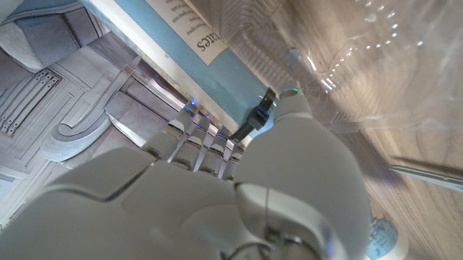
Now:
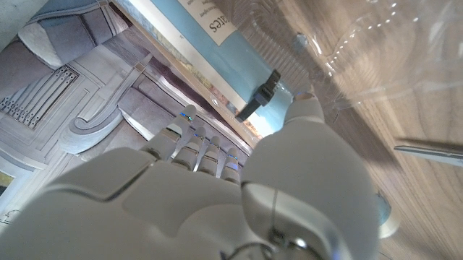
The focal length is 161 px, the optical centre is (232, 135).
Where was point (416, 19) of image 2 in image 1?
[420, 43]
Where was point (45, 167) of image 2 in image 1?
[26, 176]
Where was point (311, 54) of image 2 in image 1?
[305, 70]
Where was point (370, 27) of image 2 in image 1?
[368, 47]
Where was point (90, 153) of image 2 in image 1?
[75, 160]
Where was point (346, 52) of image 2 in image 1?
[342, 70]
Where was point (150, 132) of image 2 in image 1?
[140, 137]
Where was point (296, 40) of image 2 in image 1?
[289, 54]
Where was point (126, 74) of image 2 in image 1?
[114, 77]
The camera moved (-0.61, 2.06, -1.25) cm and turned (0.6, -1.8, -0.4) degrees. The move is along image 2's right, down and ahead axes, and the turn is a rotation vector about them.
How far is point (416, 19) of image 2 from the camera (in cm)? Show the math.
In image 1: (420, 43)
Lens distortion: small, but non-square pixels can throw off triangulation
Estimated depth ≈ 10.1 cm
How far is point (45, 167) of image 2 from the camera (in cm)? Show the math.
In image 1: (26, 176)
Lens distortion: small
Corrected for the turn = (26, 176) rotated by (-0.6, 1.8, 0.4) degrees = (38, 175)
Parallax in y = 175 − 167 = 8 px, too small to triangulate
Estimated depth ≈ 47.8 cm
